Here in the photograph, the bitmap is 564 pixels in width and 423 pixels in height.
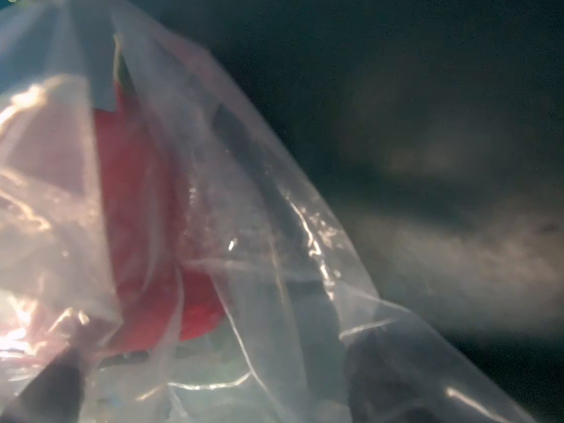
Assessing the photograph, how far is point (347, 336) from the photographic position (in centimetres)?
10.3

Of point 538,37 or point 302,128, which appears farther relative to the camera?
point 302,128

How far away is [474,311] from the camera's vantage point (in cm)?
8.0

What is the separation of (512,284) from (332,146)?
4.0 cm

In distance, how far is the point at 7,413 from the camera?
0.203 ft

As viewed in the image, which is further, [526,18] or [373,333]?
[373,333]

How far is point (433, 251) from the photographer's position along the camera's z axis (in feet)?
0.260

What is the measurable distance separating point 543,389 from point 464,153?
0.141 ft

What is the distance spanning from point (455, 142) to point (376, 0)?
0.089 feet

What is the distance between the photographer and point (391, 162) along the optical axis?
0.075 metres

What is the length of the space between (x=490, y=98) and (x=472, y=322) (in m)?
0.043

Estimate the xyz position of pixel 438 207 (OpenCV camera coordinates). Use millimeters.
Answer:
(29, -1, 74)

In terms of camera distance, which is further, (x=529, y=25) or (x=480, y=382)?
(x=480, y=382)

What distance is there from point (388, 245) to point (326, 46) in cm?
4.4

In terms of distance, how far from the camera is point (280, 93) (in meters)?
0.085

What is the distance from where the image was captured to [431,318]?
0.088m

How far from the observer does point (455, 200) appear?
7.2cm

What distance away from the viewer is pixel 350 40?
0.069 m

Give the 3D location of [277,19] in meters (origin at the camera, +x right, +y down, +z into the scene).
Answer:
(-0.001, -0.041, 0.077)

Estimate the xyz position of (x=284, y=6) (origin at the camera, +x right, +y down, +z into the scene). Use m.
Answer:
(0.000, -0.043, 0.074)
